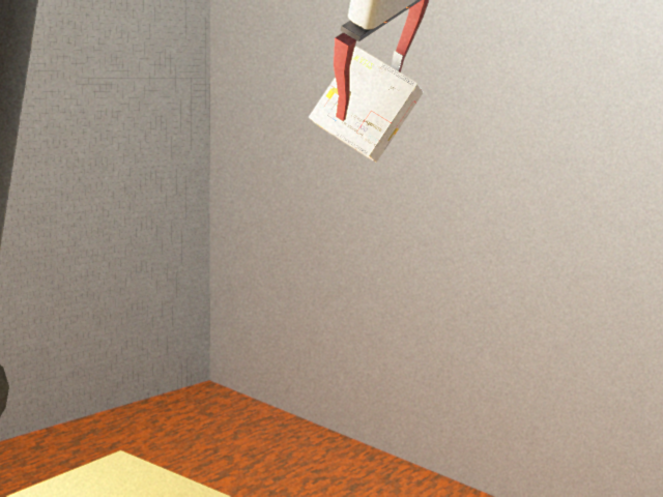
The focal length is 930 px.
The box seen at x=369, y=106 appears at a camera distance of 0.90 m.
Between point x=592, y=290 and point x=76, y=486, the nearer to the camera turns out to be point x=76, y=486.
In camera coordinates, point x=566, y=196 has a depth of 2.61 m.
Point x=31, y=491 sits 0.88 m from the camera.
